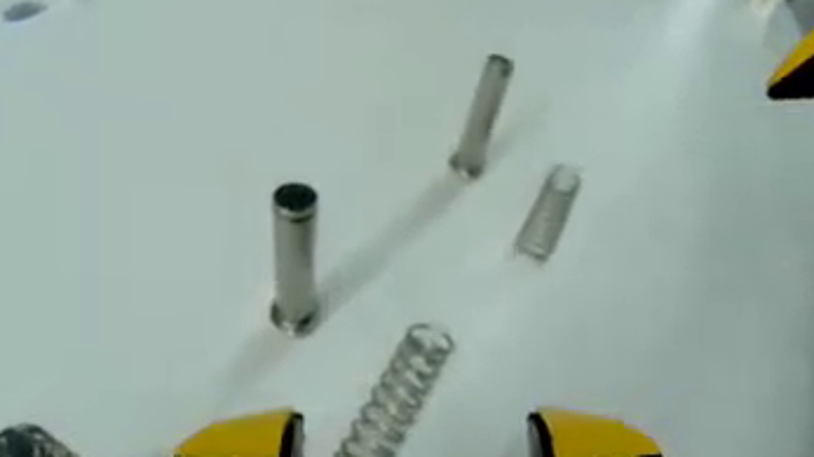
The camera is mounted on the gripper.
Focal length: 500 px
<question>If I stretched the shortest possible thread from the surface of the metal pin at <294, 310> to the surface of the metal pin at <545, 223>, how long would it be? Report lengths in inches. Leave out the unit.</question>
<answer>3.4</answer>
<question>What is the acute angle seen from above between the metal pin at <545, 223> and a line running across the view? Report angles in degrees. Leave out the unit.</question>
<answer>61</answer>
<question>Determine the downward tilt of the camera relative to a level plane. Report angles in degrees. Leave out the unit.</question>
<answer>48</answer>
